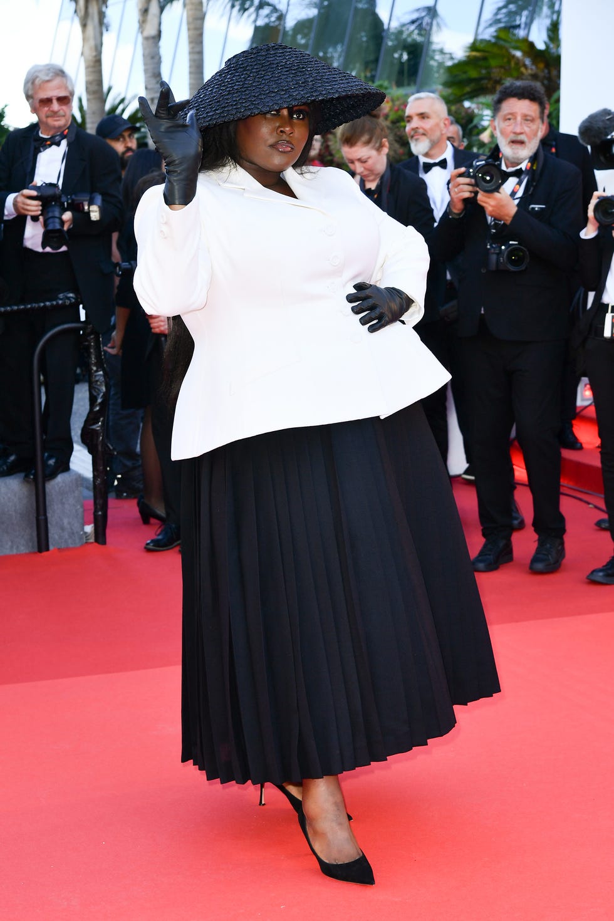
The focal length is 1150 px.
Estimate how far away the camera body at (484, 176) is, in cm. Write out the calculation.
Endpoints: (472, 162), (501, 186)
Real size ~ 15.4 cm
Size in the image = sqrt((501 - 472)**2 + (186 - 162)**2) = 38 px
Distance from the camera = focal length * real size / size in the image = 1150 * 15.4 / 38 = 466.1 cm
